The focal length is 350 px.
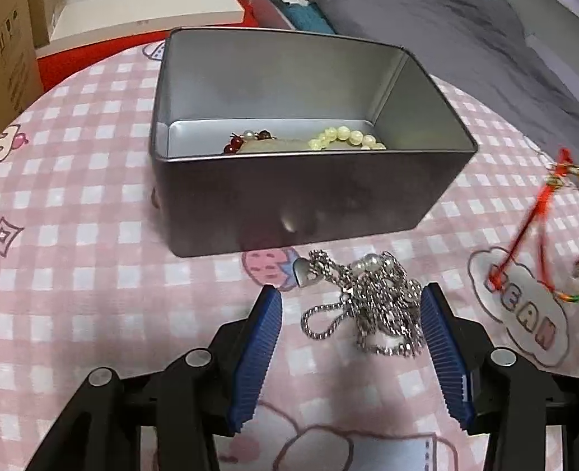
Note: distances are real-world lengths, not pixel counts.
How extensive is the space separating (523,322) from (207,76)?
0.24 meters

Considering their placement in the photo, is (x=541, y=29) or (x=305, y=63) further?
(x=541, y=29)

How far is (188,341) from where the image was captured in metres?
0.14

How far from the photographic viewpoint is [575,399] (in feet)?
0.17

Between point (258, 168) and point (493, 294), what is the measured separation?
6.19 inches

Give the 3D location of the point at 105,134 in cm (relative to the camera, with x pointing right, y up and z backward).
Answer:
(-11.7, 5.8, -18.8)

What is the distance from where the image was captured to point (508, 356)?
69 millimetres

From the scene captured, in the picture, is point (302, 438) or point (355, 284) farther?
point (355, 284)

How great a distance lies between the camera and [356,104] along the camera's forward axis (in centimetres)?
22.1

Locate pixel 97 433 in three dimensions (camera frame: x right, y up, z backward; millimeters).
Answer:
(-42, -41, -55)

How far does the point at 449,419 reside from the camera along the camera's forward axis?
5.42 inches

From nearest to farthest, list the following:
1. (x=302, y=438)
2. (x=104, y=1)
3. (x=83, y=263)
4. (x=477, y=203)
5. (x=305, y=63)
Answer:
1. (x=302, y=438)
2. (x=83, y=263)
3. (x=305, y=63)
4. (x=477, y=203)
5. (x=104, y=1)

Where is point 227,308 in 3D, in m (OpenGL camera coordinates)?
(-0.028, -0.033, -0.153)

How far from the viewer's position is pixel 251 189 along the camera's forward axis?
128mm

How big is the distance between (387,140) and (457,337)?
16.7 cm

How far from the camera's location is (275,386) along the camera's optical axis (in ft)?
0.45

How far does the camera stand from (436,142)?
0.17m

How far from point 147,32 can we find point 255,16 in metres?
0.46

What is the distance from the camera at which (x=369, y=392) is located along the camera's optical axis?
14.2 cm

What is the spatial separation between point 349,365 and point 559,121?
1.03 m

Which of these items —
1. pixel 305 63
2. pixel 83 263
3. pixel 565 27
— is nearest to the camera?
pixel 83 263

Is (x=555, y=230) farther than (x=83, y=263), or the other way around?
(x=555, y=230)

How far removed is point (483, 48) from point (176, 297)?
3.866 feet
